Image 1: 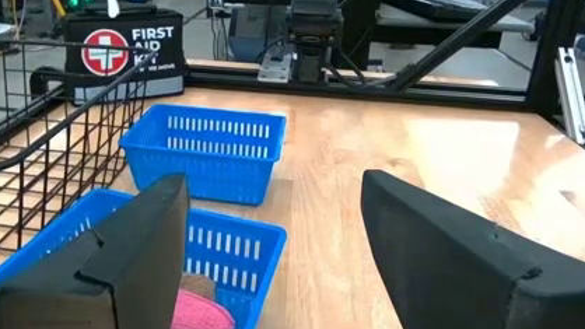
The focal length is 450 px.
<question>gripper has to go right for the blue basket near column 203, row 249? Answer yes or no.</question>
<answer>No.</answer>
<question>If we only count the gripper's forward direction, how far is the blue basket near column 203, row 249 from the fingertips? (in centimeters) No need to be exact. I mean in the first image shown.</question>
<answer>17 cm.</answer>
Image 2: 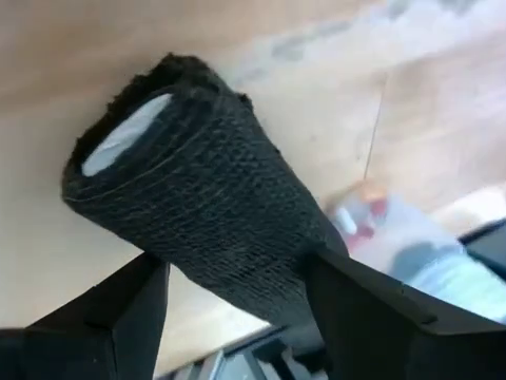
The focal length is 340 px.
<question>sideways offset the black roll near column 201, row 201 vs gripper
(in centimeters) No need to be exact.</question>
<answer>Left by 1 cm.</answer>
